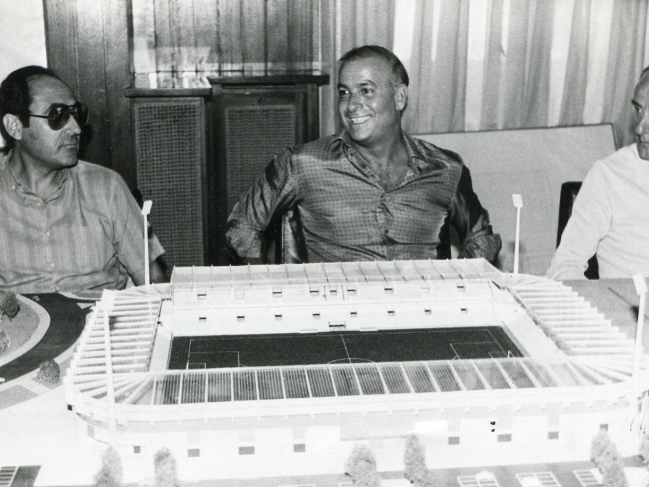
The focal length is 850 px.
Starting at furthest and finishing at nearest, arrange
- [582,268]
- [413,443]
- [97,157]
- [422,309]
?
[97,157] → [582,268] → [422,309] → [413,443]

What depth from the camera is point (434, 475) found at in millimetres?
1438

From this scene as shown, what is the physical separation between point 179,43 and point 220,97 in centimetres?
38

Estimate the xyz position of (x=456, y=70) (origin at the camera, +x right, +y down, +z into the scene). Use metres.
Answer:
(0.69, -0.90, 4.40)

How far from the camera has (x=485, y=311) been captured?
205cm

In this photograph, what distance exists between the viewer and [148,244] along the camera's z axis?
115 inches

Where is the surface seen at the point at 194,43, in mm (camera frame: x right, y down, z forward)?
(-643, -988, 4187)

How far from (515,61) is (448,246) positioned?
67.1 inches

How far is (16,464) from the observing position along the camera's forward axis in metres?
1.47

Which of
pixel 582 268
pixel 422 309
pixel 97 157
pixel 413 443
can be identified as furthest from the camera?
pixel 97 157

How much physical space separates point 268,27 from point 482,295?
252cm

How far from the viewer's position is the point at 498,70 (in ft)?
14.5

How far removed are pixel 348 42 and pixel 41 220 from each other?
204 cm

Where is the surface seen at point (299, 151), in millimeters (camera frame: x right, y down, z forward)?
(-89, -329, 3031)

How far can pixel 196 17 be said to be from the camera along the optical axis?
164 inches

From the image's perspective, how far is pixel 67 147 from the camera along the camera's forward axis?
2.86 m

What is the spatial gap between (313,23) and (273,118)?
56cm

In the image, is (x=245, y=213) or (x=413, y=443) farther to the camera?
(x=245, y=213)

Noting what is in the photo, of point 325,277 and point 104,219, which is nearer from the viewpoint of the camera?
point 325,277

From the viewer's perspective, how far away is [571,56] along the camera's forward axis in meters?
4.48

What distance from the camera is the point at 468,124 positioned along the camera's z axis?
450 cm

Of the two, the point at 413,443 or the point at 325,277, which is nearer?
the point at 413,443

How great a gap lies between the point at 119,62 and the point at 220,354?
2.56 meters
